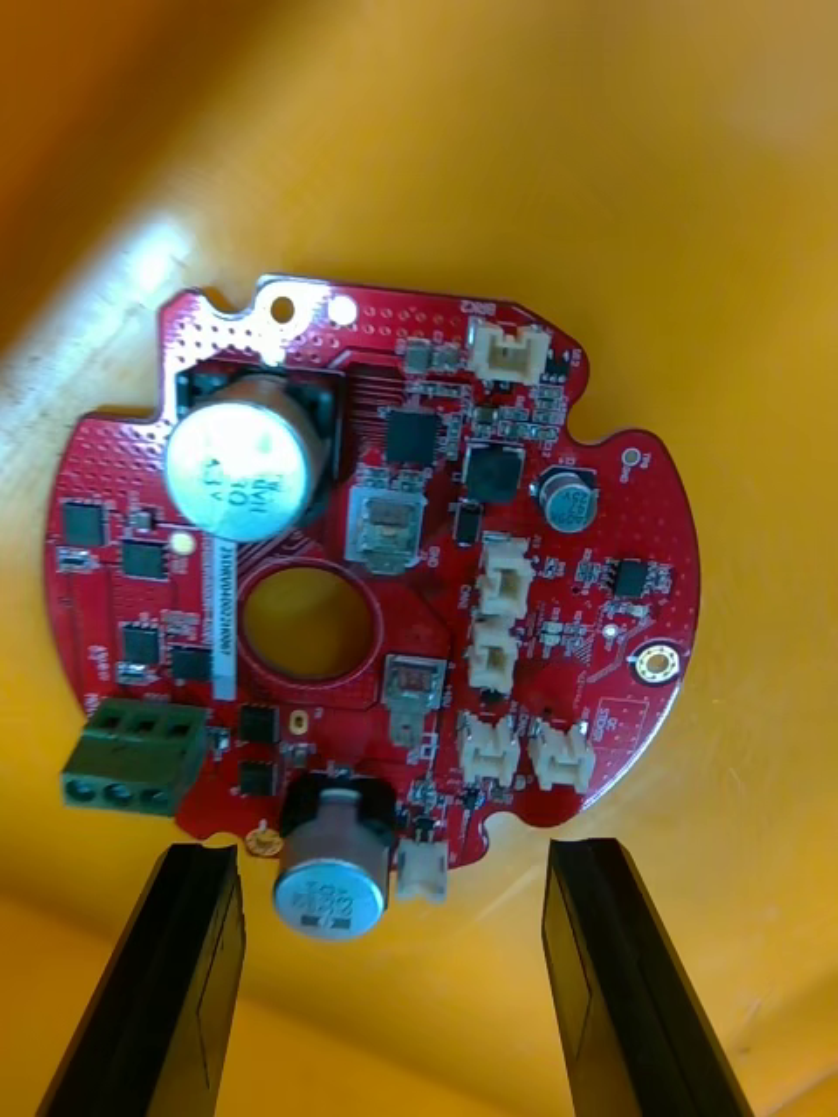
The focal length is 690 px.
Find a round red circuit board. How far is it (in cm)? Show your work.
Position in the image: (439, 576)
Edge pixels: (74, 430), (641, 750)
Size in the image = sqrt((641 - 74)^2 + (750 - 430)^2) = 651 px
True size: about 9.1 cm
Distance from the camera = focal length * true size / size in the image = 690 * 9.1 / 651 = 9.6 cm
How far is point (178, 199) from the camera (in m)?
0.081
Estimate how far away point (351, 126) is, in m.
0.080
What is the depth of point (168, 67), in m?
0.076
